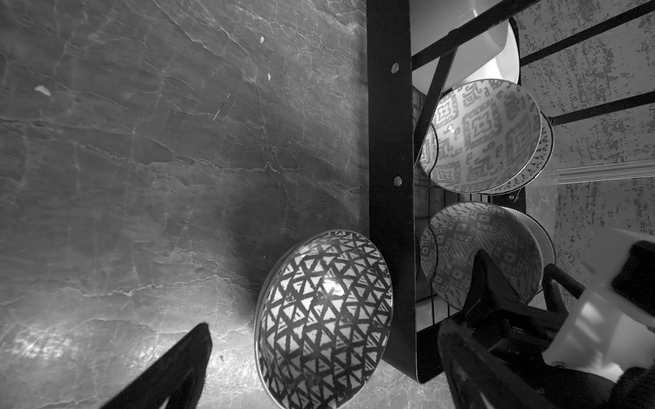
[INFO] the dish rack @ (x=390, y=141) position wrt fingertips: Right: 6 cm, then up: 4 cm, then forward: 15 cm
